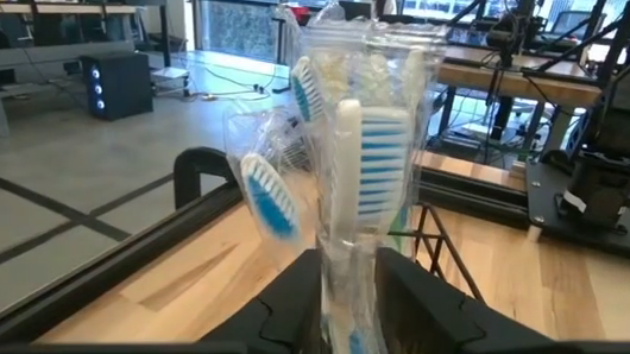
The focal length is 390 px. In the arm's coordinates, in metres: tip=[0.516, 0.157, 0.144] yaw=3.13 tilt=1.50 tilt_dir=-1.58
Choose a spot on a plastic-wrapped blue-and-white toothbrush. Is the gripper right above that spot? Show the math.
Plastic-wrapped blue-and-white toothbrush: at (364, 174)
Where the gripper would land: (351, 263)
Gap right in the picture ~ -0.001 m
Gap up in the picture ~ -0.001 m
Picture right, in the arm's axes = (cos(yaw), sin(yaw)) = (cos(3.13), sin(3.13)) = (-1.000, 0.012)
Picture up, in the arm's axes = (-sin(yaw), cos(yaw)) = (-0.012, -1.000)
Move = gap right * picture right + gap up * picture up = -0.001 * (-1.000, 0.012) + (-0.001) * (-0.012, -1.000) = (0.001, 0.001) m
Target = tip + move = (0.516, 0.157) + (0.001, 0.001) = (0.517, 0.158) m
Distance to move = sqrt(0.001**2 + 0.001**2) = 0.001 m
Lined up (within 0.02 m)? 0.001 < 0.02, so yes
